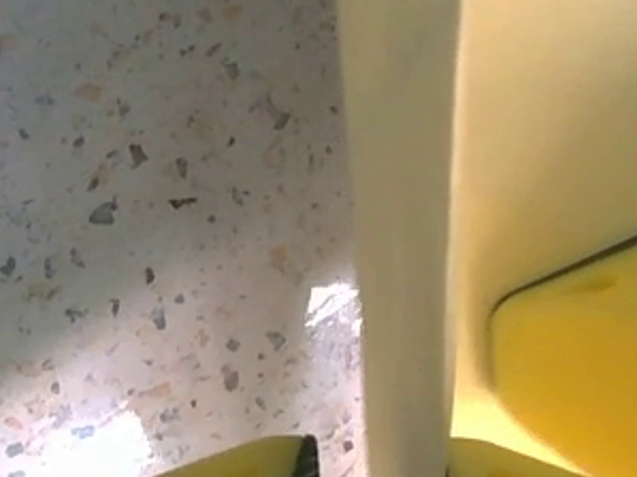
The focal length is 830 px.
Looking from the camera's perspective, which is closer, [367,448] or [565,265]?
[565,265]

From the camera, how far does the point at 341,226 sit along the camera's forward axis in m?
0.143

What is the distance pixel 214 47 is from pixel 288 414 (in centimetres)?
6.3

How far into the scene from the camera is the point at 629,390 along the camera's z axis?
89 mm

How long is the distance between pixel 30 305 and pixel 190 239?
2.5cm

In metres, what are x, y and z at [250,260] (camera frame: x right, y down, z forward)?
(-0.011, 0.003, 0.136)

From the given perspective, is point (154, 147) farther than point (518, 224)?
Yes

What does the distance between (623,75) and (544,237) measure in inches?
0.85

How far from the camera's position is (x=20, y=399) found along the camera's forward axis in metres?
0.122

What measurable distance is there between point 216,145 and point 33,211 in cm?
2.9

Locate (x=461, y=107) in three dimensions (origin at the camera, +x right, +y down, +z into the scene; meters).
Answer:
(0.016, -0.015, 0.094)

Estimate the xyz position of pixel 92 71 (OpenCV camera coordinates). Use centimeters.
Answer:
(-3.2, -2.4, 11.9)

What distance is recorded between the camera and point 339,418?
0.490 ft

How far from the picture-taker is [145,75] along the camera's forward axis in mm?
122

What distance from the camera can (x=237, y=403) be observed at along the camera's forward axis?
139mm

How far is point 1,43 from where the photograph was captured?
0.368 ft

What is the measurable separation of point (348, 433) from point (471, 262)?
60 millimetres

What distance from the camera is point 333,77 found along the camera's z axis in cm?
13.8

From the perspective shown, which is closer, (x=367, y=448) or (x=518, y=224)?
(x=518, y=224)

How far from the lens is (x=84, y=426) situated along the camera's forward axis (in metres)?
0.127

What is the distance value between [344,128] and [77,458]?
0.217ft
